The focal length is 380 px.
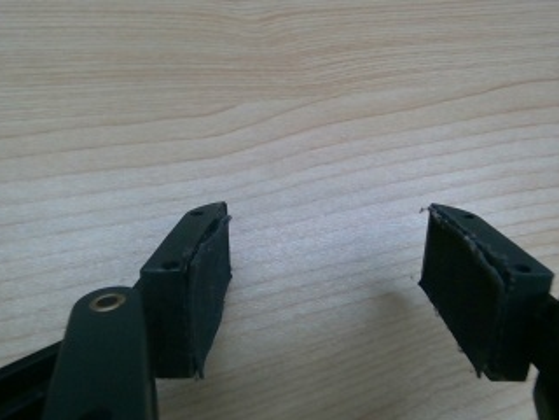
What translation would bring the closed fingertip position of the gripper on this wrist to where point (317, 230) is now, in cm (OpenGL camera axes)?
(-0.1, 0.1, -0.6)

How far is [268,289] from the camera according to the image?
4.27 inches

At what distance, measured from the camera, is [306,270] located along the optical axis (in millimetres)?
112

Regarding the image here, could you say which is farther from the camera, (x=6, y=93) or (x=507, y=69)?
(x=507, y=69)

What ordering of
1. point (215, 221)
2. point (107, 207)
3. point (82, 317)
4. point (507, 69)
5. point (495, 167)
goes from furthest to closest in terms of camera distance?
point (507, 69) → point (495, 167) → point (107, 207) → point (215, 221) → point (82, 317)

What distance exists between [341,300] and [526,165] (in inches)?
3.71

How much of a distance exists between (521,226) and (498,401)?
0.194 feet

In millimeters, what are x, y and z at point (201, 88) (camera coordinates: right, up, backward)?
(-29, 46, -143)

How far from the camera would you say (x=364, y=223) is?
0.401ft

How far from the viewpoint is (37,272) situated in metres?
0.104

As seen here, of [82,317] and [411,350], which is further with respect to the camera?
[411,350]

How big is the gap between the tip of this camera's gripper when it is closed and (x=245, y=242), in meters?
0.024

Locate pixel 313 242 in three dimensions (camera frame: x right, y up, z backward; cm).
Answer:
(1.1, -1.0, -11.7)

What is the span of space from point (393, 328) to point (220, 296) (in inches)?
1.96

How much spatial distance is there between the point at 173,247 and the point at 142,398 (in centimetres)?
3.1

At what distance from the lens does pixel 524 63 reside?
17.3 cm

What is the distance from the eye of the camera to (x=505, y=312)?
66 mm

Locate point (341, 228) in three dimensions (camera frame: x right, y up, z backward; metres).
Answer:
(0.020, -0.006, -0.120)

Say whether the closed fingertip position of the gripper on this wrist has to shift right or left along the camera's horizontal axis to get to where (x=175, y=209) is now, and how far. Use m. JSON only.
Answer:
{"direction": "left", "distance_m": 0.045}

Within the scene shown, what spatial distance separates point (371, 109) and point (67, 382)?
132mm

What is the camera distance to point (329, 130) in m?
0.140

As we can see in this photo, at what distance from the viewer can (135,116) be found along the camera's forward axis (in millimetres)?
133

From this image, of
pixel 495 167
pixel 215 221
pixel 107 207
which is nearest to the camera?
pixel 215 221

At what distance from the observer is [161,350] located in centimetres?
7.0

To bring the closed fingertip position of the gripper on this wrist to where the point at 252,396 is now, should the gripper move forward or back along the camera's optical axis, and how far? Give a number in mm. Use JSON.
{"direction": "back", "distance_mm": 18}

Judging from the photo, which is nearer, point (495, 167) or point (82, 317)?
point (82, 317)

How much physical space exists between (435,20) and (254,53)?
94 mm
